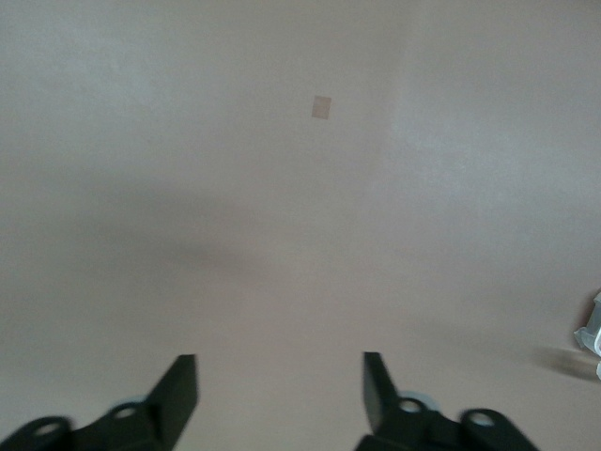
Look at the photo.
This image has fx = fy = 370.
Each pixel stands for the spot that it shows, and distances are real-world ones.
**dist point (247, 373) to point (331, 274)?**
20.9 centimetres

**Point (331, 274) is how far from the camera?**
54.6 centimetres

**What's the as-the-crow-flies distance from point (316, 43) to point (505, 147)?**
30.1 centimetres

**Point (69, 67) to point (102, 372), how far?**
46.3 centimetres

